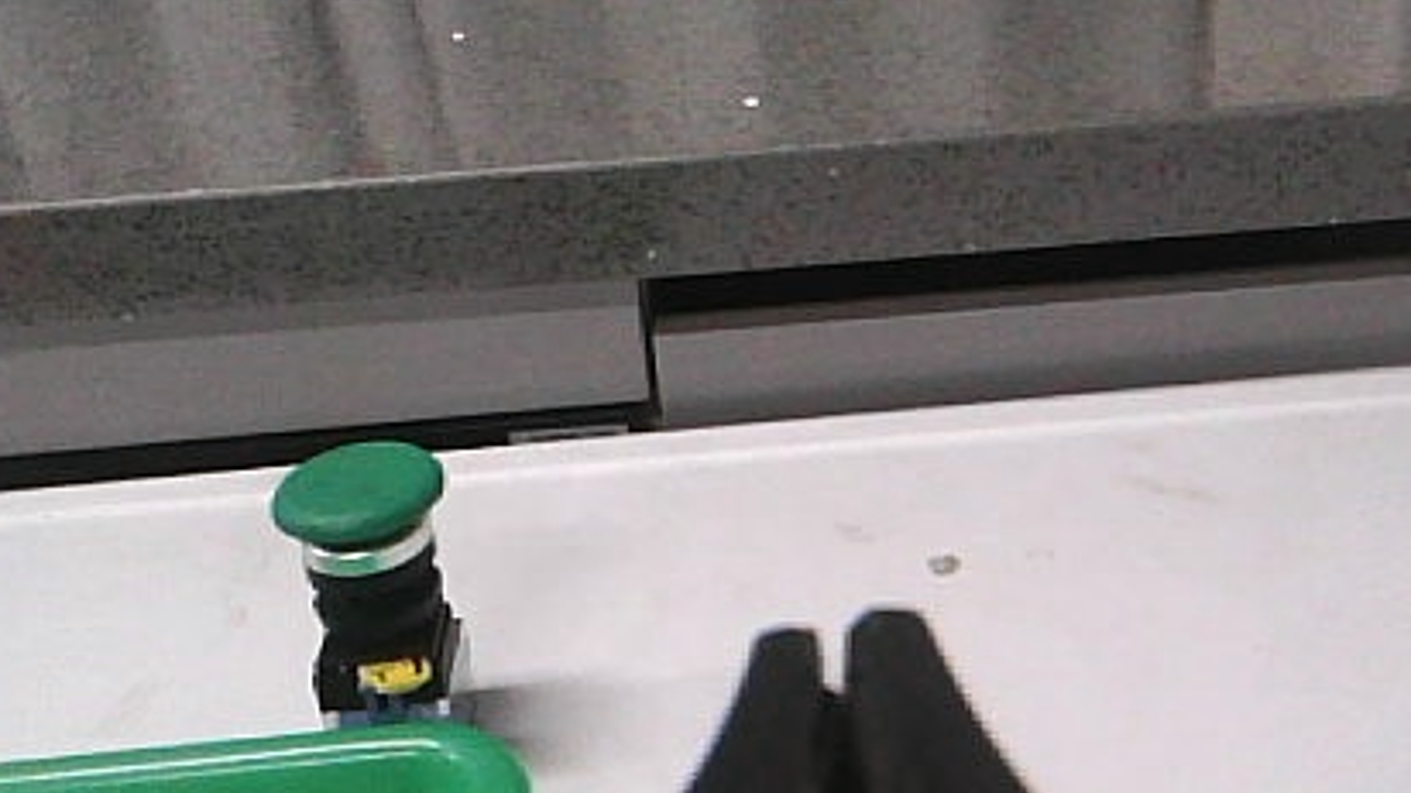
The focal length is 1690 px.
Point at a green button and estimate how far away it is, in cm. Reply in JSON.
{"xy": [358, 496], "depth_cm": 38.5}
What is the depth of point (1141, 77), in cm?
56.2
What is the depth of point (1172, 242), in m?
0.556
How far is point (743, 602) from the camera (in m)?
0.471
